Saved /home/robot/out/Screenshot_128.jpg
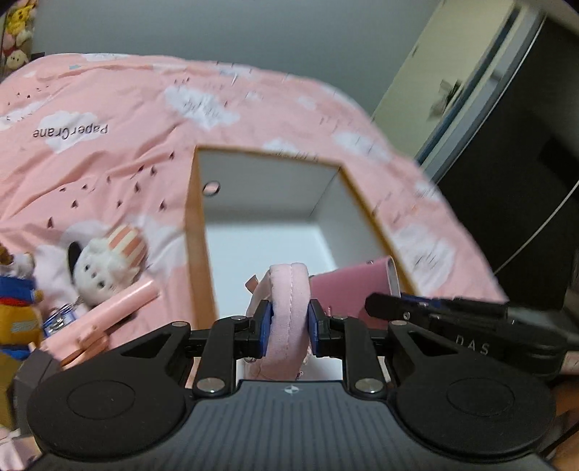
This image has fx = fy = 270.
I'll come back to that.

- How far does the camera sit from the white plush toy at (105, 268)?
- 25.5 cm
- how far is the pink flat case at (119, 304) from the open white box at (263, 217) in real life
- 25.0 cm
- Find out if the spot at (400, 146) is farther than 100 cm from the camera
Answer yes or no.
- Yes
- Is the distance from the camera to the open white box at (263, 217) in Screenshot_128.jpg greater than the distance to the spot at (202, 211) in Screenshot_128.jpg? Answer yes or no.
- Yes
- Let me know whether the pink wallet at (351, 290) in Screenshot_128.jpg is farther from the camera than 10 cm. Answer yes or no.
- Yes
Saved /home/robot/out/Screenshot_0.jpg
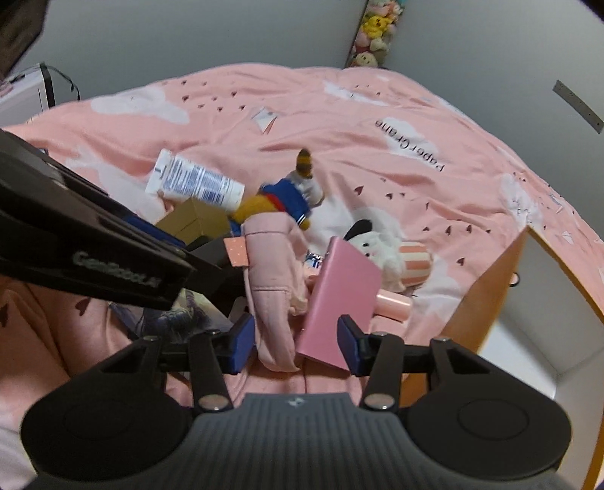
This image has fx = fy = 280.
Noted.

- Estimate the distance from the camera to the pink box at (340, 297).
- 23.3 cm
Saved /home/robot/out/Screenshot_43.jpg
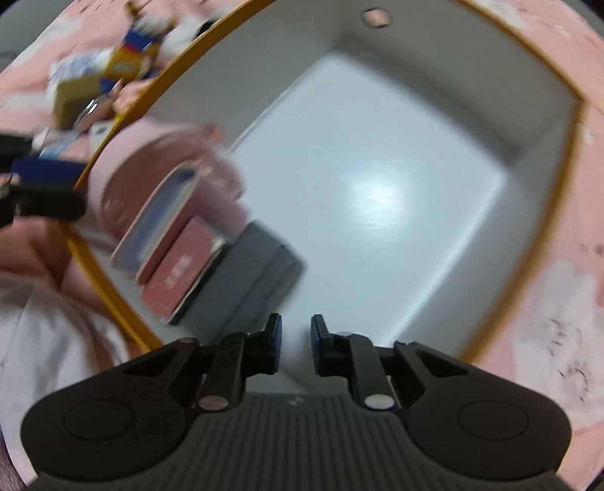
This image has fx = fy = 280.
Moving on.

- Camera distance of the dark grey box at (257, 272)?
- 14.5 cm
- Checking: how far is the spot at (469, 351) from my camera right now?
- 10.6 cm
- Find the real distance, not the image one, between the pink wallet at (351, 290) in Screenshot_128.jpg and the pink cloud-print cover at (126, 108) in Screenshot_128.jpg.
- 60.4 cm
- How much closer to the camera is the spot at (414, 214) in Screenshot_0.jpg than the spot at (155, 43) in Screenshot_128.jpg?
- 89.8 cm
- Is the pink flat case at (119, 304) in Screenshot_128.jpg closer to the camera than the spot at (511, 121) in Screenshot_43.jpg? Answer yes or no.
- No
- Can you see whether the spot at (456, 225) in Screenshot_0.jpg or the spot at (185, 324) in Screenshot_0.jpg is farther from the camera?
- The spot at (456, 225) in Screenshot_0.jpg
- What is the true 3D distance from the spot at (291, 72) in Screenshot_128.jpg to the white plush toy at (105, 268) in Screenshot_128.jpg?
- 211.1 cm
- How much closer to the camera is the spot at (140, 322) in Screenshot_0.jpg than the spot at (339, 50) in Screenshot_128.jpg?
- 160.1 cm
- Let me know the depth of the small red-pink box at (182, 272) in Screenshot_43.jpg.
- 13.7 cm
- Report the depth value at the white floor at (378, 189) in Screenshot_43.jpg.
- 22.1 cm
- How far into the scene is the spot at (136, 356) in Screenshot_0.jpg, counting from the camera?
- 7.5 cm
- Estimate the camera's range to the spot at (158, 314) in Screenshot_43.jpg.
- 13.5 cm
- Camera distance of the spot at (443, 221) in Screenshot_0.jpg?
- 38.7 cm
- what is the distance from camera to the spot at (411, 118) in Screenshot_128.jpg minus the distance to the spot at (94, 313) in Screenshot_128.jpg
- 171.8 cm
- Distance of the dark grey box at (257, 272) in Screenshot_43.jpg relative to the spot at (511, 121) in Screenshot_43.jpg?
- 25.1 cm
